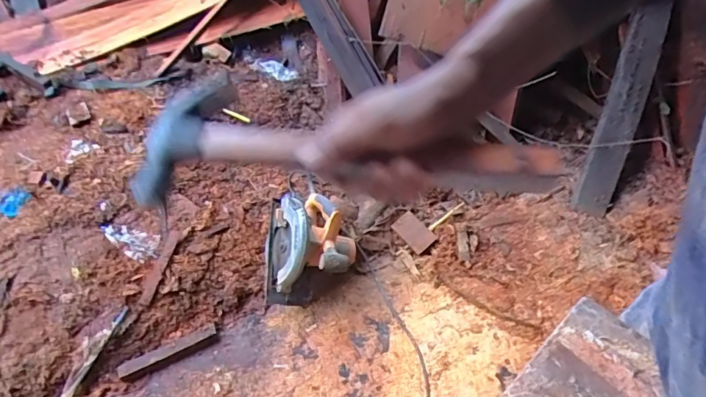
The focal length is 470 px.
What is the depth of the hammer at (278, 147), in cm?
35.4
